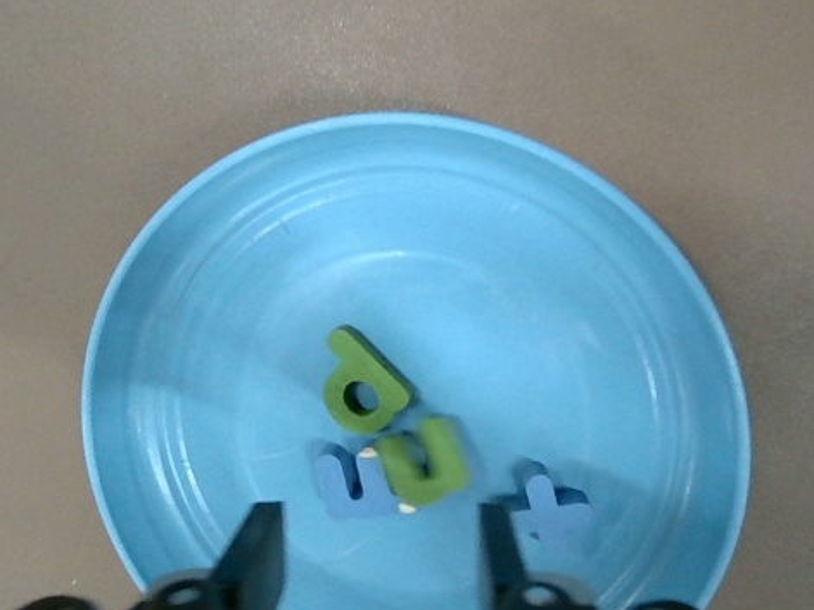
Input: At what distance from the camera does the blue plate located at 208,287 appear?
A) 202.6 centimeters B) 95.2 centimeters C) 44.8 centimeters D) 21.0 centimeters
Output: D)
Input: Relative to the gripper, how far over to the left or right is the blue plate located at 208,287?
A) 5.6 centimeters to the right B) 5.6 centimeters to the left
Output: B)
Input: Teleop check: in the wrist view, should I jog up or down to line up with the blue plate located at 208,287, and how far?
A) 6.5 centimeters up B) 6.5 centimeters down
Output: A)
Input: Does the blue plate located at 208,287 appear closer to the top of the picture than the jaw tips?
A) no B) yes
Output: B)
